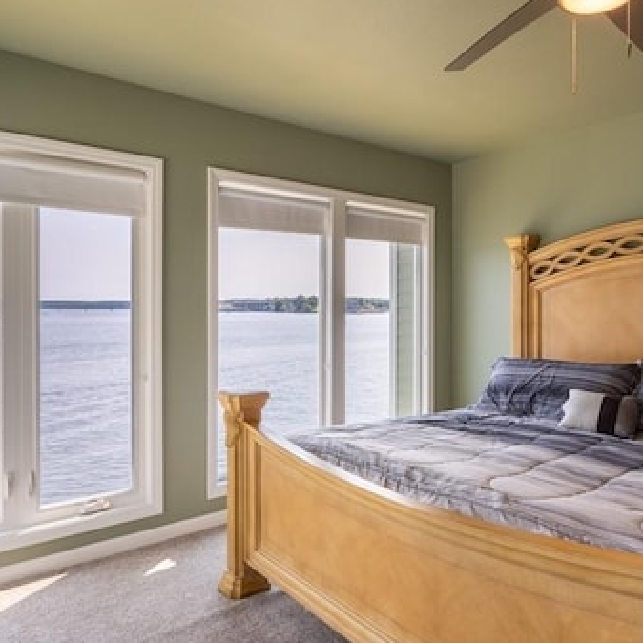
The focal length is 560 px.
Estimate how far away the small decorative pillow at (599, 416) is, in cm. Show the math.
Opposite edges: (562, 406), (638, 419)
True span ≈ 36.3 cm
Apparent span = √((638 − 562)² + (419 − 406)²) = 77 px
Depth = focal length × true span / apparent span = 560 × 36.3 / 77 = 264.0 cm
